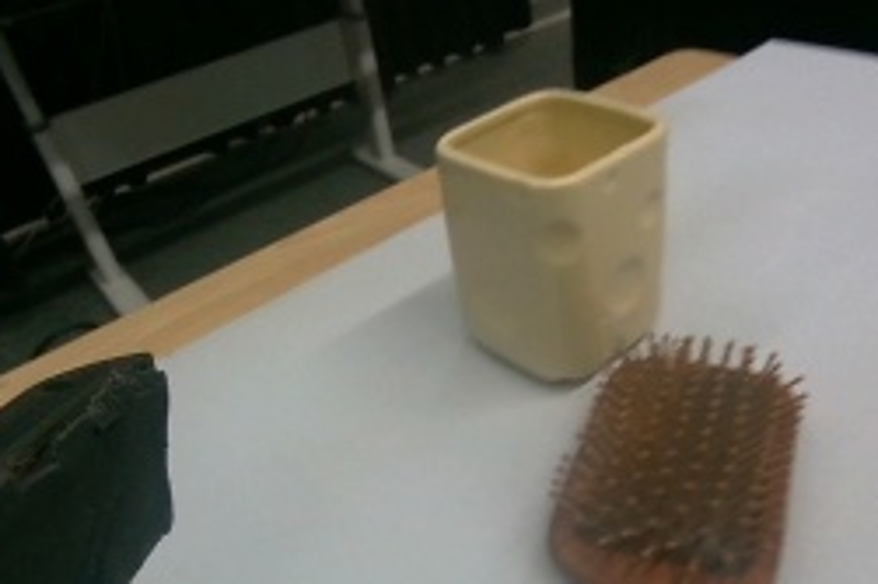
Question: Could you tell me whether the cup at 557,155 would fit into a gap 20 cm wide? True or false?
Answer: True.

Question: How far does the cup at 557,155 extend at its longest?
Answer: 5.5 in.

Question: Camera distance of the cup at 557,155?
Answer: 15.0 in.

